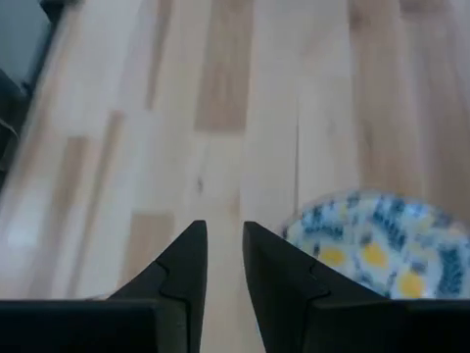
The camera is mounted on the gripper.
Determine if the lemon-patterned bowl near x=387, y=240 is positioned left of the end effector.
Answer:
no
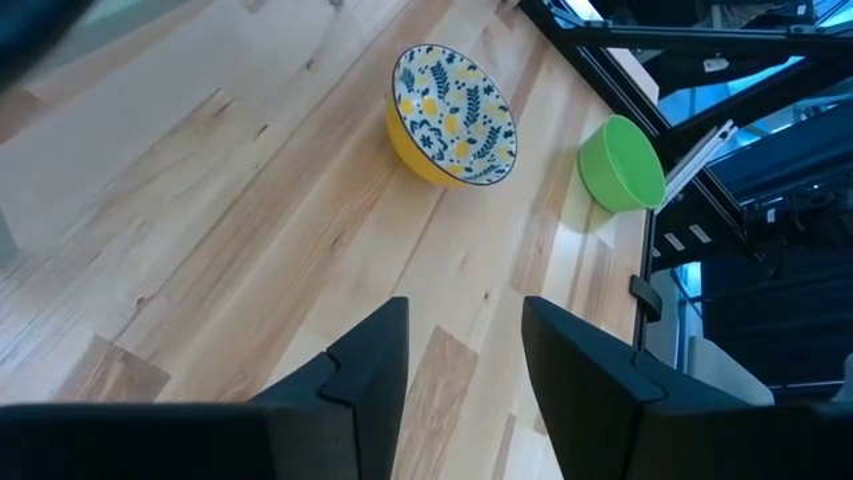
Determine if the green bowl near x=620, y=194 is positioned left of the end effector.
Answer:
no
